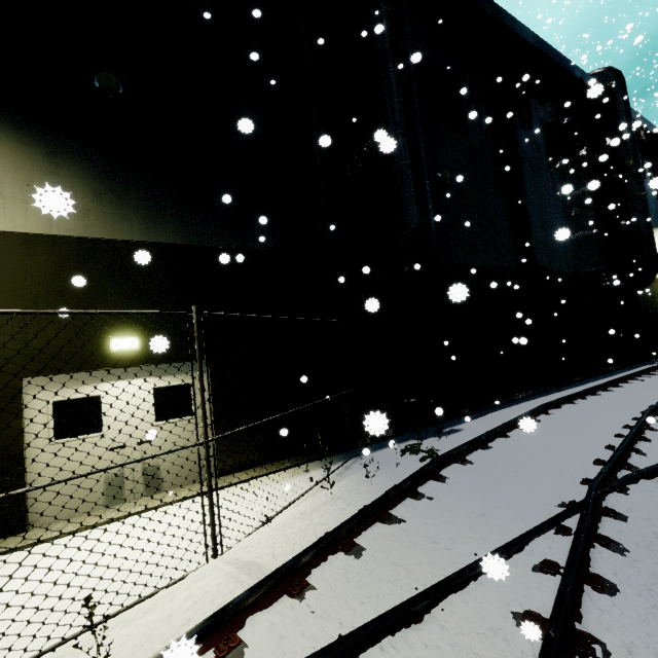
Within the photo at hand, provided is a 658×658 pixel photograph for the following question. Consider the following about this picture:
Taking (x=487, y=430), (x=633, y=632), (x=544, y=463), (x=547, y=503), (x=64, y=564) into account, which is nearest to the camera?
(x=633, y=632)

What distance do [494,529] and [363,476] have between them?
2.48 metres

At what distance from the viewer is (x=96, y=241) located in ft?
20.6

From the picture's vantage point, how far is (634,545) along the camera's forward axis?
317cm

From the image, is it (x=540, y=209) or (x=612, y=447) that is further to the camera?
(x=540, y=209)

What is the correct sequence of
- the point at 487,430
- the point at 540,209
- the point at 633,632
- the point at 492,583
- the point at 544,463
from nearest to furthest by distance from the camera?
the point at 633,632 → the point at 492,583 → the point at 544,463 → the point at 487,430 → the point at 540,209

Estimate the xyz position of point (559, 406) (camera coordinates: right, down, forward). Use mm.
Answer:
(6424, 2160, 9156)

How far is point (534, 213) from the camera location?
45.8 feet

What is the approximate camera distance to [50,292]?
5828mm

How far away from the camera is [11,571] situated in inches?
173

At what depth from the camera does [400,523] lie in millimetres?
4012

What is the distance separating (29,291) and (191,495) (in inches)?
181

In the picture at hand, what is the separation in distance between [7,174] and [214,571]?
7189mm

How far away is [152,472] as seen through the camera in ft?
20.9

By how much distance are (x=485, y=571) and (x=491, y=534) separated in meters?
1.61

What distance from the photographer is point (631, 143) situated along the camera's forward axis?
685 inches

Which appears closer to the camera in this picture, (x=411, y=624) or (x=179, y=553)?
(x=411, y=624)

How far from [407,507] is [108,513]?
16.8 ft

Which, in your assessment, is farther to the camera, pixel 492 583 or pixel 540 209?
pixel 540 209

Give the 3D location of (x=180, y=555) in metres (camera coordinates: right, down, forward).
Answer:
(-1.93, 2.95, 4.28)

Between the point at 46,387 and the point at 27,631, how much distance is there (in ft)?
12.1

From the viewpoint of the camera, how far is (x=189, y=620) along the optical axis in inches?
112

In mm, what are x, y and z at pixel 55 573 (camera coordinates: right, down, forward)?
(-3507, 3125, 4211)
